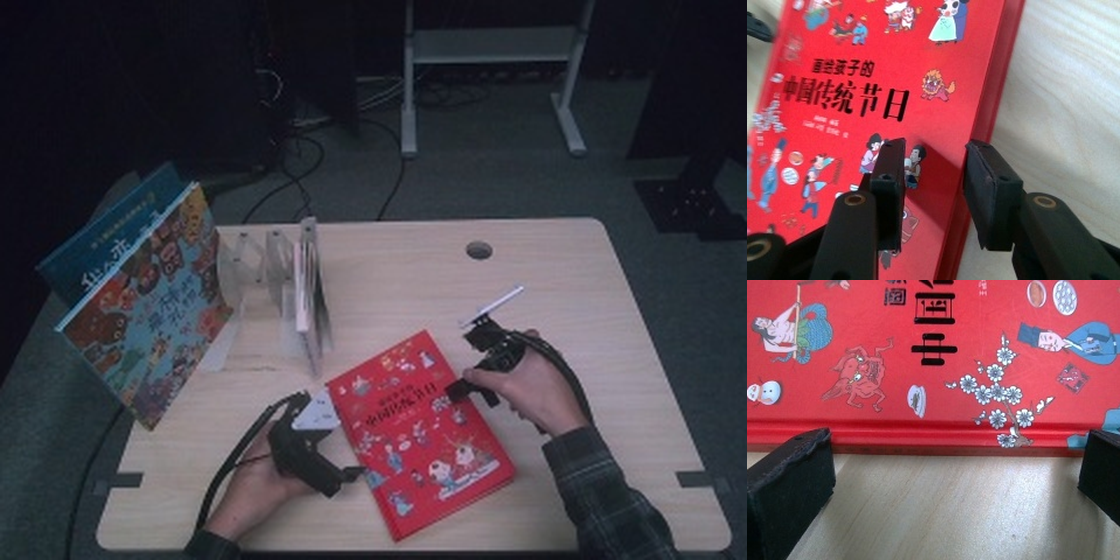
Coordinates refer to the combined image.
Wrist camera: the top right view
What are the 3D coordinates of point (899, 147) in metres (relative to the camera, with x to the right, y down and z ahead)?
(-0.013, 0.003, 0.092)

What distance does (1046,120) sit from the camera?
0.138 meters

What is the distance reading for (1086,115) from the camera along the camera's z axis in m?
0.134

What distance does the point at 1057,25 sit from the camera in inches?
5.54

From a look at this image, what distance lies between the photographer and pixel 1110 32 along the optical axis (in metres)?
0.134

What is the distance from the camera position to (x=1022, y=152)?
0.140 metres

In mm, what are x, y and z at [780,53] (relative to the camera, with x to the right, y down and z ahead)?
(-119, -67, 185)

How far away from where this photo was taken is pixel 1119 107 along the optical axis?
0.131 metres

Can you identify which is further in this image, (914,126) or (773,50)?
(773,50)

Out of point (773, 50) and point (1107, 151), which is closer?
point (1107, 151)

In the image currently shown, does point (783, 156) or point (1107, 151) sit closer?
point (1107, 151)

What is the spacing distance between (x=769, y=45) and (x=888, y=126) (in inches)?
5.69

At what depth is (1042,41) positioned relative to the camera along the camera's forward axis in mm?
142

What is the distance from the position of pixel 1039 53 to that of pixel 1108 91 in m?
0.038

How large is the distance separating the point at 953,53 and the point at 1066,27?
0.068 meters

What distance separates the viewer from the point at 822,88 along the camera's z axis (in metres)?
0.165

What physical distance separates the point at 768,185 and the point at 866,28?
0.424ft
